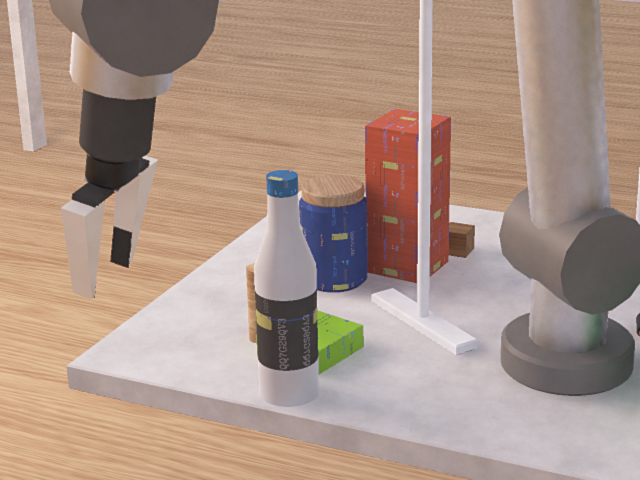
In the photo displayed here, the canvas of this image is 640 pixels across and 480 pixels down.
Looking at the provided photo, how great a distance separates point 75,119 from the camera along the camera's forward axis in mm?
4371

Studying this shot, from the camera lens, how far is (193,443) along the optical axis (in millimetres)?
2483

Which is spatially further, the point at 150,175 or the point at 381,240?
the point at 381,240

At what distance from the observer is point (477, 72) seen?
15.737ft

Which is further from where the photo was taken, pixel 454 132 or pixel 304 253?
pixel 454 132

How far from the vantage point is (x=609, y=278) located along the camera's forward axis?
1296 mm

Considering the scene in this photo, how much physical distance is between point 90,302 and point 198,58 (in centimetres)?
215.9

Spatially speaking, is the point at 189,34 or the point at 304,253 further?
the point at 304,253

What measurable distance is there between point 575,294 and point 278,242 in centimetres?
28.9

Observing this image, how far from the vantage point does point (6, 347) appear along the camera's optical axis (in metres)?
2.862

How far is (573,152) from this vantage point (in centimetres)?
125.1

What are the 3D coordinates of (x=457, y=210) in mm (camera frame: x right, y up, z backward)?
(184, 40, -1800)

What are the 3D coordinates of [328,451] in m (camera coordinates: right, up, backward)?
(0.015, -0.386, -2.447)

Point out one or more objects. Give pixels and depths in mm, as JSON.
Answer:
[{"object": "box", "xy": [401, 193], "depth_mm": 1552}, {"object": "jar", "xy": [335, 230], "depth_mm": 1529}]

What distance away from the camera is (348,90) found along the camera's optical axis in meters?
4.618

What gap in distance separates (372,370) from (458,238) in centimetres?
31.4

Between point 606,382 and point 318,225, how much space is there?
15.15 inches

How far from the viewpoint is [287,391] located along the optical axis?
1.313 meters
